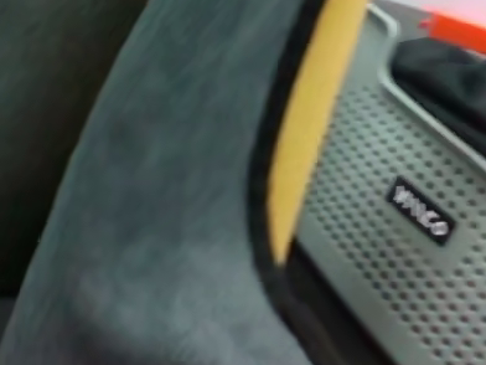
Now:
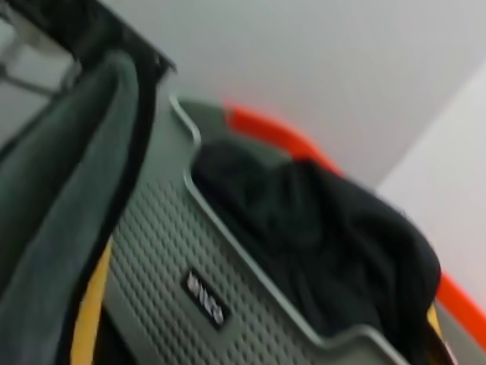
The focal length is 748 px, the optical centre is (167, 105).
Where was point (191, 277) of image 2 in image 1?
[400, 188]
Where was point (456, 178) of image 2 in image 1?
out of view
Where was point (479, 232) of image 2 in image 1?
out of view
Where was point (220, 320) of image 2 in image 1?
[442, 232]
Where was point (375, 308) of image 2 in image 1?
out of view
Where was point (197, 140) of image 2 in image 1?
[394, 33]
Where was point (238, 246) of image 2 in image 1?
[459, 140]
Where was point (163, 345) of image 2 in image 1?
[372, 271]
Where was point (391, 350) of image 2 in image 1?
out of view
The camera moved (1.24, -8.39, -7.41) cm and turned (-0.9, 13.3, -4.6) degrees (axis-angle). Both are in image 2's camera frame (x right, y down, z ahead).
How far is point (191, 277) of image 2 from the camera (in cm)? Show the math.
Match in image 1: (400, 188)
Lens distortion: small
Without the rotation = (400, 188) rotated by (0.9, -13.3, 4.6) degrees = (213, 184)
Parallax in y = 184 - 277 = -93 px
Pixels from centre = 184 - 105 = 79 px
Depth = (focal length · move down - pixels from centre · move ahead) / parallax = (748 · (-8.39) - 79 · (-7.41)) / (-93) = (-6275.72 - (-585.39)) / (-93) = -5690.33 / (-93) = 61.2 cm
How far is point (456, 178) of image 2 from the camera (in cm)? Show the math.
Match in image 1: out of view, so can't triangulate
Depth ≈ 79.4 cm
